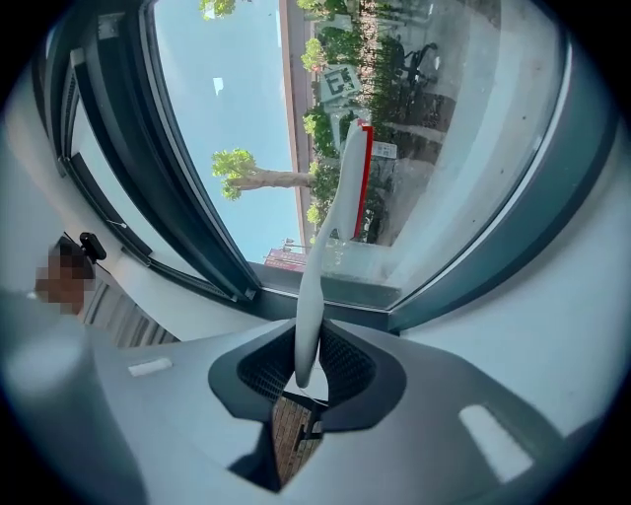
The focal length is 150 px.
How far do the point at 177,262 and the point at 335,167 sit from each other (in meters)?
0.921

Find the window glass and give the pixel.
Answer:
[445,129]

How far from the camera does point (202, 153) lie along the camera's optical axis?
211 mm

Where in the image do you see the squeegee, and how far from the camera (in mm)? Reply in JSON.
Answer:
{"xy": [310, 286], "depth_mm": 98}

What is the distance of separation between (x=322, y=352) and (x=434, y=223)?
0.910 ft

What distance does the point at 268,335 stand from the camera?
0.075 m

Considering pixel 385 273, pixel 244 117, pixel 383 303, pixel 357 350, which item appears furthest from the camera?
pixel 383 303

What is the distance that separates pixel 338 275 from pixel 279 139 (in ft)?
1.227

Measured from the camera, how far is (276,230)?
0.358 m

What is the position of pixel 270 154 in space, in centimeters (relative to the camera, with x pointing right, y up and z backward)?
(-7.2, 15.2, -20.8)

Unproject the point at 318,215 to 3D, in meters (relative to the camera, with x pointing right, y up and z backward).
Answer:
(0.006, 0.068, -0.293)

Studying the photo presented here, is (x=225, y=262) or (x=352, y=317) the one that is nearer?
(x=225, y=262)

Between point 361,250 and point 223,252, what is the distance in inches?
15.26

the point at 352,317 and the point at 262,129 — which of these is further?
the point at 352,317

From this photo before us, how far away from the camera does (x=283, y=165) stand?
0.222m

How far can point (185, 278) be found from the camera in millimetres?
604

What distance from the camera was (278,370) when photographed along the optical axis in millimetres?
76

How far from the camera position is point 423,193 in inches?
7.73

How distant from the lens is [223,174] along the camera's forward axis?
0.248 m
